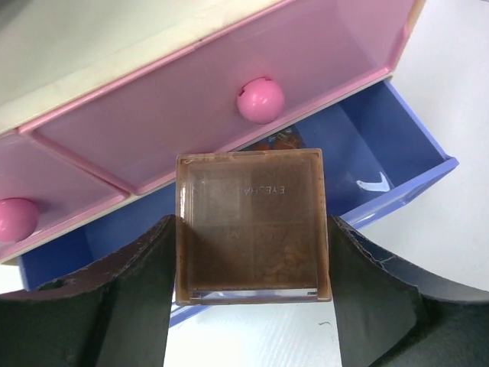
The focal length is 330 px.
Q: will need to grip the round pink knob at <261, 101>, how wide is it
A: 2.0 cm
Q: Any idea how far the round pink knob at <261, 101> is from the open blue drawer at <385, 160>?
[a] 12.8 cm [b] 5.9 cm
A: a
